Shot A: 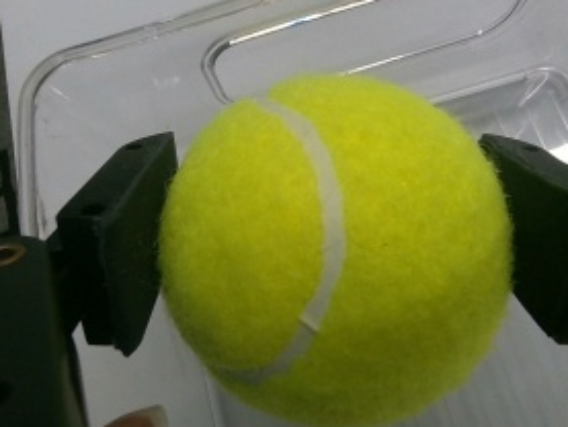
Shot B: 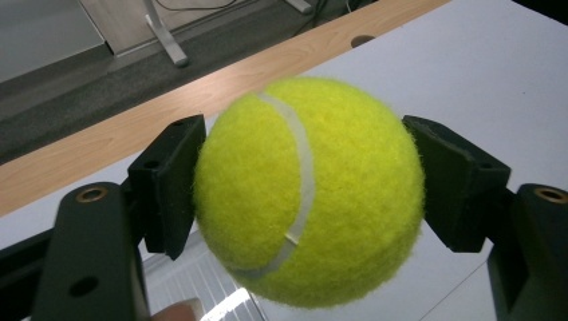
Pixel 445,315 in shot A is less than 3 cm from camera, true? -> no
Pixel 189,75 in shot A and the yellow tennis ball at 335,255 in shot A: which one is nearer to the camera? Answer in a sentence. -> It's the yellow tennis ball at 335,255 in shot A.
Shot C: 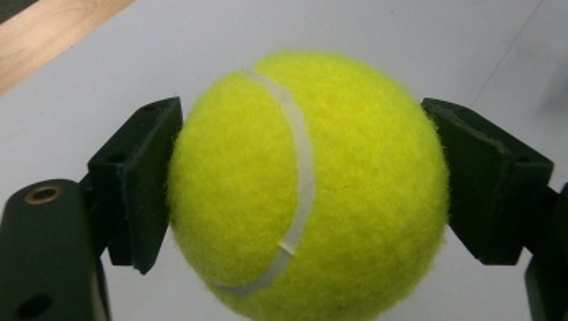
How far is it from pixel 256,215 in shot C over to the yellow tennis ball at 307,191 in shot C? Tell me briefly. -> Close to 1.2 cm.
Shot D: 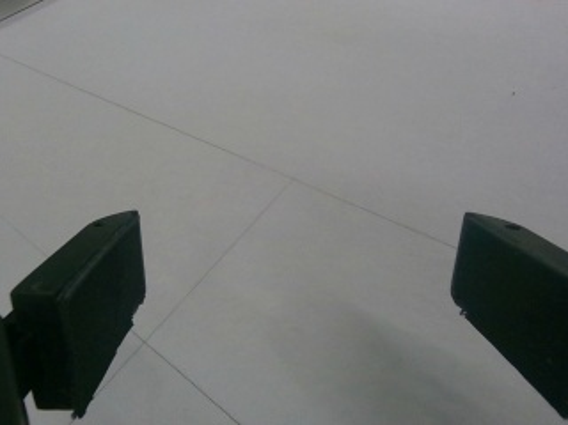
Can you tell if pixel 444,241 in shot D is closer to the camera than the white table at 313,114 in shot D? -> yes
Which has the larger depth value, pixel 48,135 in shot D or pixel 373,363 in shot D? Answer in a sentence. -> That would be pixel 48,135 in shot D.
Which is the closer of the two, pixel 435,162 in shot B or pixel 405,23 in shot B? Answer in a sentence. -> Pixel 435,162 in shot B is nearer.
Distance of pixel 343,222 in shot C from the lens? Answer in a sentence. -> It's about 7.3 cm away.
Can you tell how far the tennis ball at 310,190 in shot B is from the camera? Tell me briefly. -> 7.3 cm or so.
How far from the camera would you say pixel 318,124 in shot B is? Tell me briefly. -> Estimated at 7.7 cm.
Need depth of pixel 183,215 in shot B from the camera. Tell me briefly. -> About 8.7 cm.
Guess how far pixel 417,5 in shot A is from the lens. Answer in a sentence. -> It's roughly 17.1 cm from the lens.
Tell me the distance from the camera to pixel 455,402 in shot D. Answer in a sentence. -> The camera is 11.4 cm from pixel 455,402 in shot D.
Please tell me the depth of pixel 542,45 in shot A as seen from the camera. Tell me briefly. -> Roughly 16.0 cm from the viewpoint.
